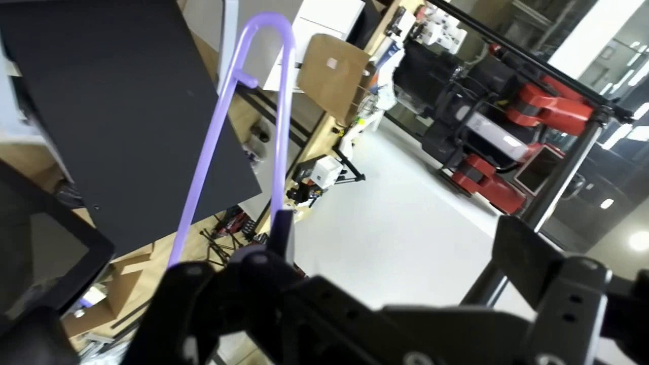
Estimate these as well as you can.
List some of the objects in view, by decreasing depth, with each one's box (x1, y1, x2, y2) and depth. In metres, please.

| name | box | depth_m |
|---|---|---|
| black monitor | [514, 145, 563, 196] | 2.096 |
| brown cardboard box | [62, 244, 153, 337] | 2.026 |
| red robot | [450, 76, 594, 214] | 1.951 |
| white box | [310, 156, 343, 189] | 1.928 |
| brown cardboard box | [298, 34, 374, 127] | 1.464 |
| black flat panel | [0, 0, 260, 255] | 0.870 |
| black metal pole | [427, 0, 610, 106] | 0.704 |
| black monitor | [0, 160, 114, 334] | 0.702 |

